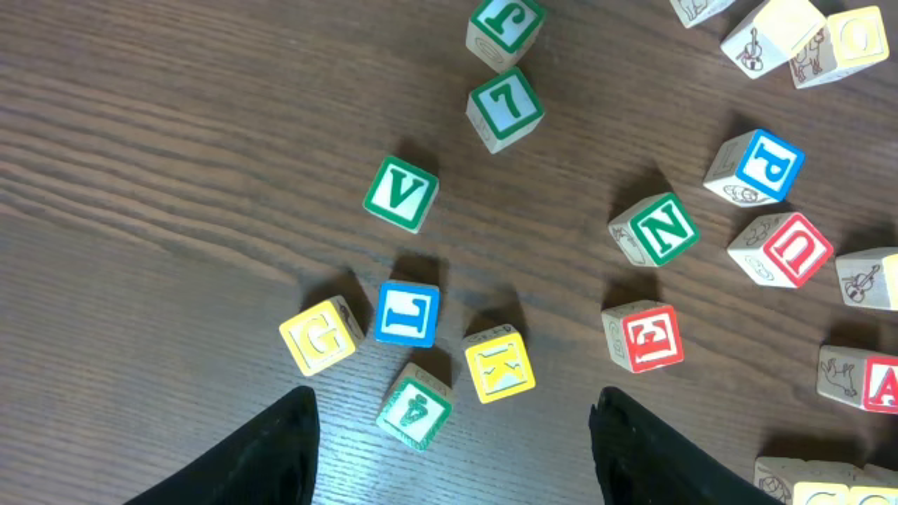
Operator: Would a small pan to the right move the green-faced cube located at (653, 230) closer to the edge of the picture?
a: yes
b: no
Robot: b
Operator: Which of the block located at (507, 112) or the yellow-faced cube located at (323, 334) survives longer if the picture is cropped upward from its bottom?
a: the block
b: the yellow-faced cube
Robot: a
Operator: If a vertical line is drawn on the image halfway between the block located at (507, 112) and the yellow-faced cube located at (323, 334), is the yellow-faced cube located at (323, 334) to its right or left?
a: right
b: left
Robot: b
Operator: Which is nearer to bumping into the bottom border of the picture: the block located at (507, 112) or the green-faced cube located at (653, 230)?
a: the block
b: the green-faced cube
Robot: b
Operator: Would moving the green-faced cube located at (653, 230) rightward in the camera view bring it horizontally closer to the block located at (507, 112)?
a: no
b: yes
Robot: a
